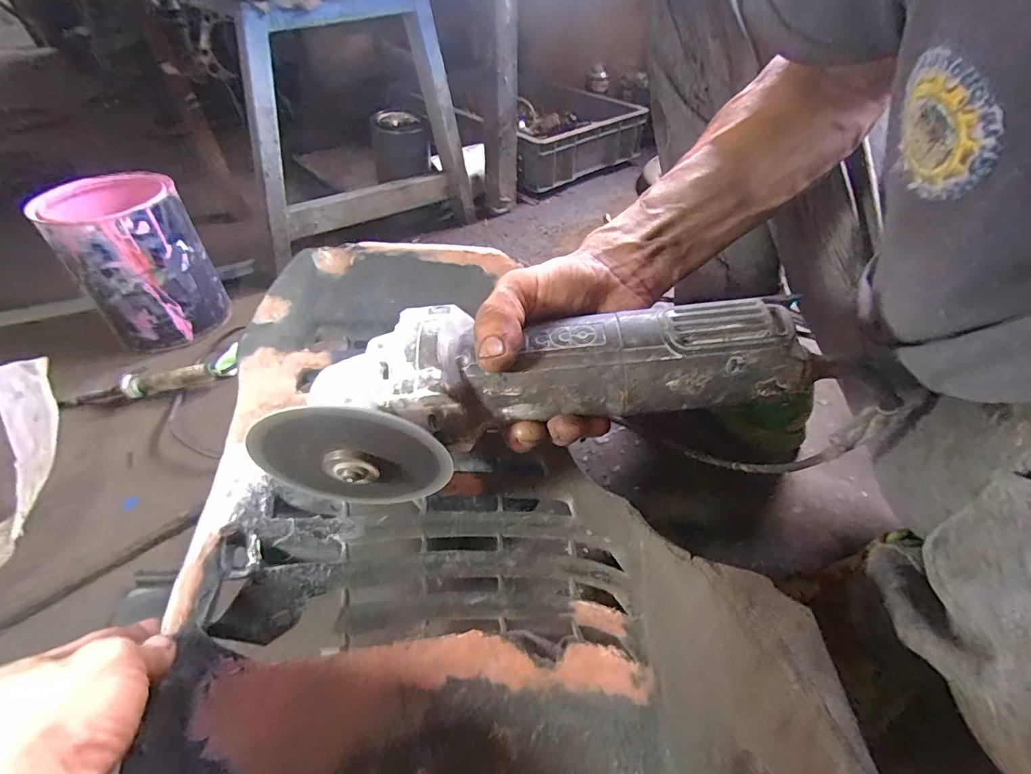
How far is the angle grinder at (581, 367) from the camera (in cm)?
26.3
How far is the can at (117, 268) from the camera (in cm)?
68.9
